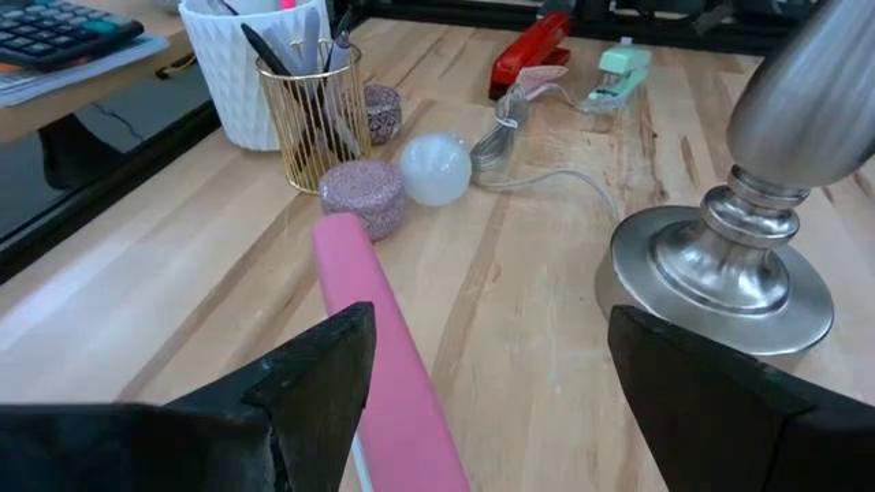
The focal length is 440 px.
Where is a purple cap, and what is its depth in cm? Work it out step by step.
Location: (362, 193)
Endpoints: (326, 172), (403, 213)
Size in the image = sqrt((403 - 326)^2 + (213 - 172)^2) = 87 px
Real size: about 6.6 cm
Distance from the camera = focal length * real size / size in the image = 440 * 6.6 / 87 = 33.4 cm
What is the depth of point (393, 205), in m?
0.327
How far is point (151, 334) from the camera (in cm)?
27.8
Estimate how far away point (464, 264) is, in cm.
32.4
